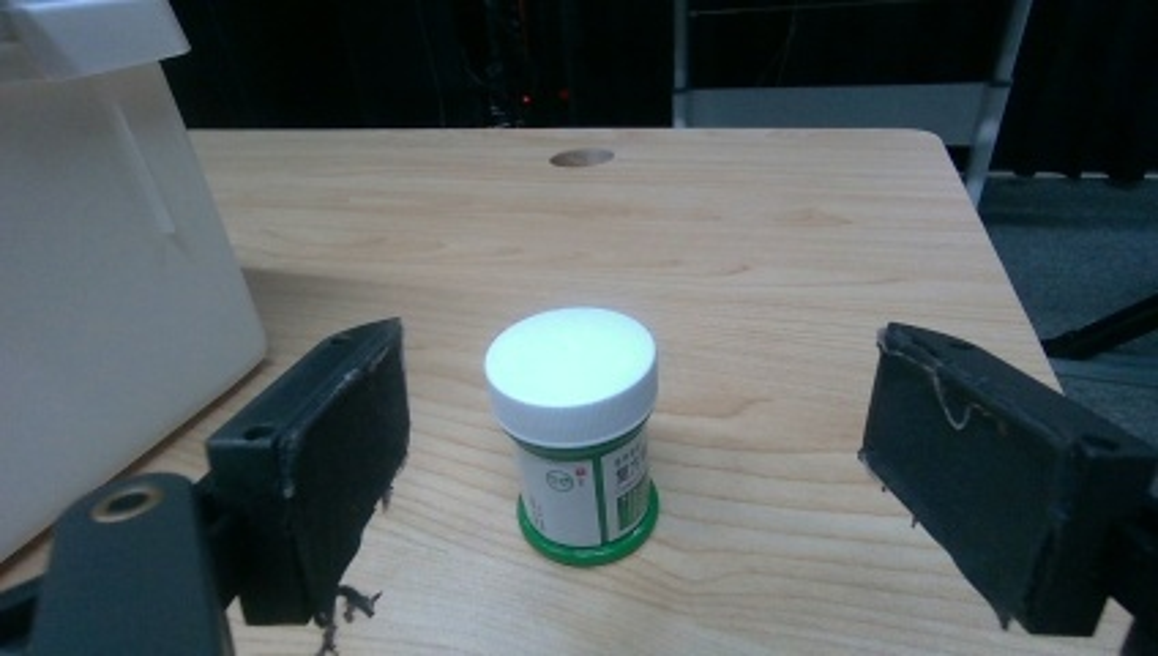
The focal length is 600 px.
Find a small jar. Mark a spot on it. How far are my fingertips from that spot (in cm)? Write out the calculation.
Where the fingertips would meet: pixel (625, 362), depth: about 11.2 cm
Small jar: pixel (572, 381), depth: about 13.4 cm
Forward = object depth - fingertip depth = 13.4 - 11.2 = 2.2 cm
Right of the fingertips: about -1.0 cm
Down from the fingertips: about 0.6 cm
Total distance = sqrt(forward^2 + right^2 + down^2) = sqrt(2.2^2 + (-1.0)^2 + 0.6^2) = 2.5 cm
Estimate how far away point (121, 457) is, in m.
0.19
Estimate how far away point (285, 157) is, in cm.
53.5
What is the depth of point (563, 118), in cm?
174.9
